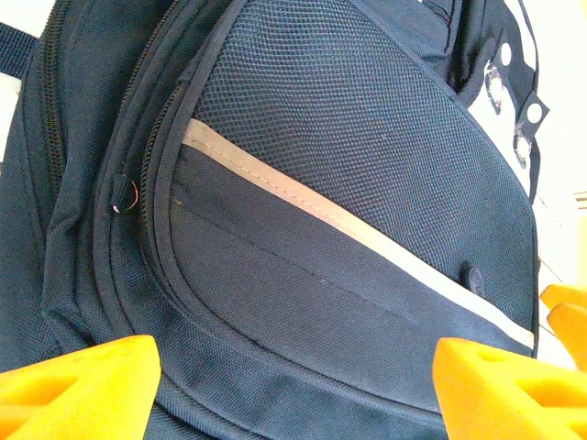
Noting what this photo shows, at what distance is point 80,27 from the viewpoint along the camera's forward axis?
0.436 ft

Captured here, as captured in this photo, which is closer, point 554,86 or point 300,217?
point 300,217

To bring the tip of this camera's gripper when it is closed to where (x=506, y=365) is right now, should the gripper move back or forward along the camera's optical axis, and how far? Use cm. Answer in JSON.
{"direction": "back", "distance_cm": 1.9}

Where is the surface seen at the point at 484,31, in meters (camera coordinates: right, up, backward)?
(0.132, 0.130, -0.246)

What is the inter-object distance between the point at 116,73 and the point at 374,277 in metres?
0.13

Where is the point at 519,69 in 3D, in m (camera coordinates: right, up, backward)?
(0.180, 0.121, -0.284)

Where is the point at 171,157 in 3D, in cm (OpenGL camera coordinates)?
(-4.1, 2.2, -12.3)

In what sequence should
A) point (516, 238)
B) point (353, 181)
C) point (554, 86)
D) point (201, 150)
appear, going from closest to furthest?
point (201, 150)
point (353, 181)
point (516, 238)
point (554, 86)

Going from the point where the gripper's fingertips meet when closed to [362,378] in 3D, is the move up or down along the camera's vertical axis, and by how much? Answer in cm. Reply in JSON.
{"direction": "down", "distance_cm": 3.1}

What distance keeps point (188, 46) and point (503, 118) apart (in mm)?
214

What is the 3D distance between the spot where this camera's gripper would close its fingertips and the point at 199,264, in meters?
0.05

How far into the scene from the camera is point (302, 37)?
5.67 inches

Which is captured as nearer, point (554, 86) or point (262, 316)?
point (262, 316)

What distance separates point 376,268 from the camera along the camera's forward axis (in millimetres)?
158

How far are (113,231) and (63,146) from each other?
3.8 cm

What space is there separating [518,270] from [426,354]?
10.6 cm

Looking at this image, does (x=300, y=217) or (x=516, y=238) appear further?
(x=516, y=238)

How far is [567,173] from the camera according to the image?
701 millimetres

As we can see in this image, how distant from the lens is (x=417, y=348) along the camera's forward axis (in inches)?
6.63

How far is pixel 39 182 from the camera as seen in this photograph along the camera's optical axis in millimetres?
132

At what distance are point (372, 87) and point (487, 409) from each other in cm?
13.6

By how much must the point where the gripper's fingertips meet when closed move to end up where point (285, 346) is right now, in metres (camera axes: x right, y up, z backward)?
(-0.004, -0.013, -0.043)

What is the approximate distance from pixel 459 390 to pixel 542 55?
1.922ft

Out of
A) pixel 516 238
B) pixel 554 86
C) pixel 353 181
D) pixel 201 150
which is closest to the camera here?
pixel 201 150

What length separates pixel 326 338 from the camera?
0.475ft

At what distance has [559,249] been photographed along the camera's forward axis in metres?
0.63

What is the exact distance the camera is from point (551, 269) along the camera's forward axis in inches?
23.36
